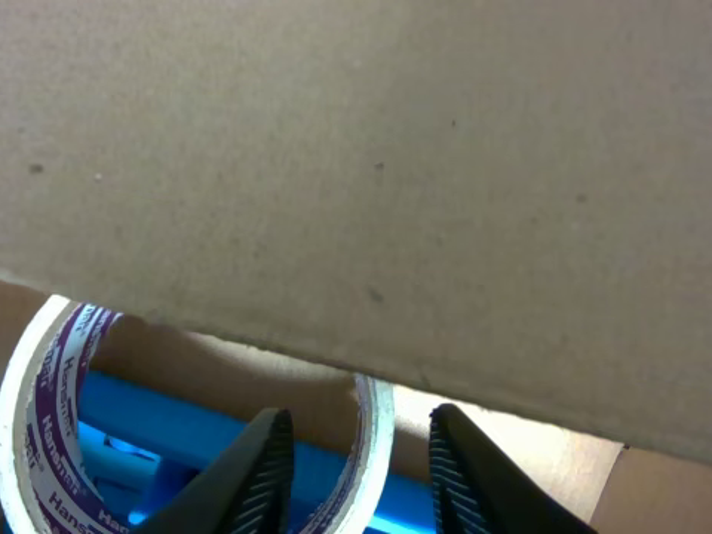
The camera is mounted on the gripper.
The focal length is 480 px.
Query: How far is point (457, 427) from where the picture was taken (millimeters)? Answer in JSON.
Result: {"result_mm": 83}
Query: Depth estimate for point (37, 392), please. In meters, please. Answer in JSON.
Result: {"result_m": 0.100}
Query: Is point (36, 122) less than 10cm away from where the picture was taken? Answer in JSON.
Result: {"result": true}
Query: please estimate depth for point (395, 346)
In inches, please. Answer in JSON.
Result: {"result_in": 2.0}
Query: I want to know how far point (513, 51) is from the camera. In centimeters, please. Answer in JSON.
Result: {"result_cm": 7.4}
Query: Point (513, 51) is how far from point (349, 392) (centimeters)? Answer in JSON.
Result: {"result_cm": 10.9}
